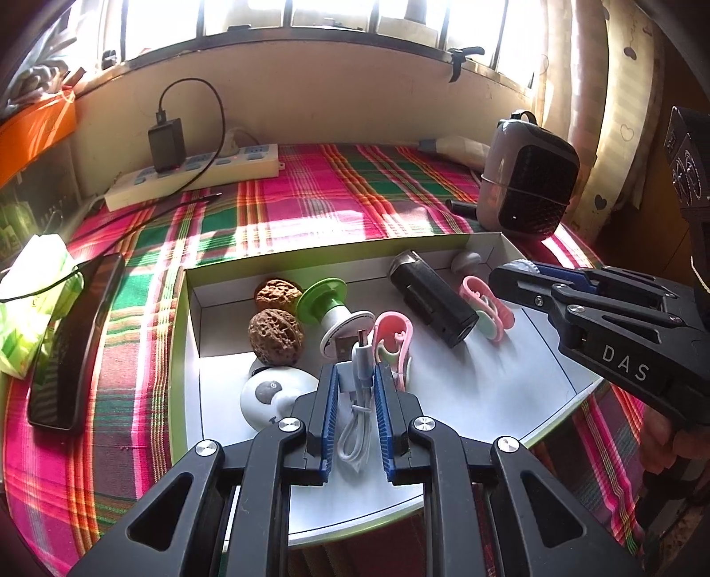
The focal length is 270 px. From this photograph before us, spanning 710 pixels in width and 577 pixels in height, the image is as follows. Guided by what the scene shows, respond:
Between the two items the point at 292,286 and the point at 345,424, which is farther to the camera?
the point at 292,286

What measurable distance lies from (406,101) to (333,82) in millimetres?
139

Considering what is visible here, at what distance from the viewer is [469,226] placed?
273 mm

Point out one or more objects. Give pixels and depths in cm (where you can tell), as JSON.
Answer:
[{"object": "grey portable fan", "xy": [528, 177], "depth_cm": 21.0}, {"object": "coiled white USB cable", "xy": [356, 408]}, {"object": "black phone", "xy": [75, 342]}, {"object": "round white gadget", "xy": [268, 397], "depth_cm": 10.7}, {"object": "green-and-white stand", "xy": [330, 307], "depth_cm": 14.6}, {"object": "black charger", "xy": [167, 145], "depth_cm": 24.2}]

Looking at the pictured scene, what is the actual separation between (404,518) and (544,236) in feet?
1.045

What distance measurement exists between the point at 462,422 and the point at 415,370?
4.1cm

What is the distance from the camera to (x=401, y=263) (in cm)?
17.4

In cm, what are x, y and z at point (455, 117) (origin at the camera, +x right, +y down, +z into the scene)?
(20.1, -36.6, 42.8)

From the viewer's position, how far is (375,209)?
0.272 metres

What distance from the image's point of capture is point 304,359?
14.9 centimetres

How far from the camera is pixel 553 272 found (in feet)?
0.418

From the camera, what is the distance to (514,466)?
0.055m

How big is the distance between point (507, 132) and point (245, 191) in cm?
28.5

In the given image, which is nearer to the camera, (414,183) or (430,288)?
(430,288)

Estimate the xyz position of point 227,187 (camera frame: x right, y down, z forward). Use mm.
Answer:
(-154, -138, 284)

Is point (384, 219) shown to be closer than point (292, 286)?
No

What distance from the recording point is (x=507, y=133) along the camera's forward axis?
19.5 cm

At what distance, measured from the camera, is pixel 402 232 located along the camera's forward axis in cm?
24.8
